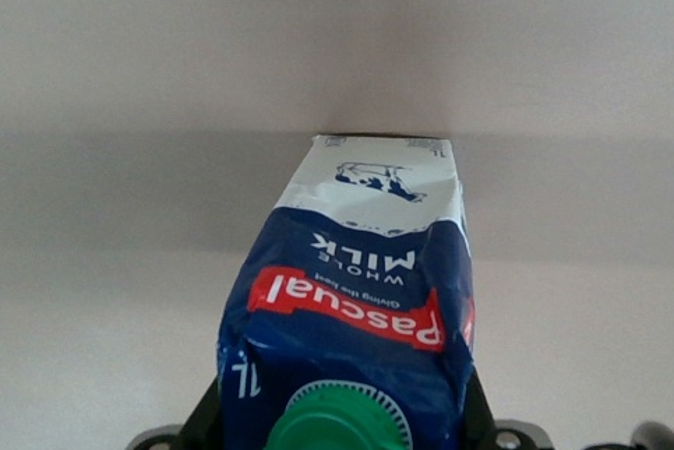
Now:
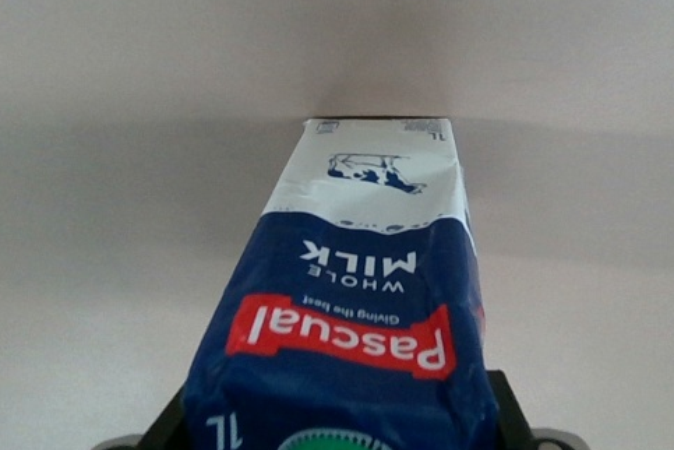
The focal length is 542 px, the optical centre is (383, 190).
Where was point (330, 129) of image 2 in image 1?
[337, 143]
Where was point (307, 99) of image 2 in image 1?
[314, 116]
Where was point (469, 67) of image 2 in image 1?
[469, 82]
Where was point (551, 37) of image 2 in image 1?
[548, 52]
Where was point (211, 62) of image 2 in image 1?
[218, 77]
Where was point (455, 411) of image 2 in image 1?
moved
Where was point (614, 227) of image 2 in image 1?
[612, 235]
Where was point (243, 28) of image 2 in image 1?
[250, 45]
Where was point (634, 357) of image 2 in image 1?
[633, 362]
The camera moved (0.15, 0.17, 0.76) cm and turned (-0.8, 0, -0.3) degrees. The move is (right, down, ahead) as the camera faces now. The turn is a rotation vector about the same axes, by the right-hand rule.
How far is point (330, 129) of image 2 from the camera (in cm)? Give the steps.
Match in image 1: (337, 143)
Lens distortion: small
With the camera's turn undone = (337, 143) rotated by (0.8, 0, 0.3) degrees = (337, 135)
Shift in x = 337 − 330 = 7 px, too small to triangulate
Depth by eye ≈ 26.0 cm
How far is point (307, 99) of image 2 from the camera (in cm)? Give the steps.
Match in image 1: (314, 116)
Lens distortion: small
With the camera's turn undone = (314, 116) rotated by (0.8, 0, 0.3) degrees = (314, 108)
Shift in y = 108 − 99 = 9 px, too small to triangulate
Depth by eye ≈ 27.6 cm
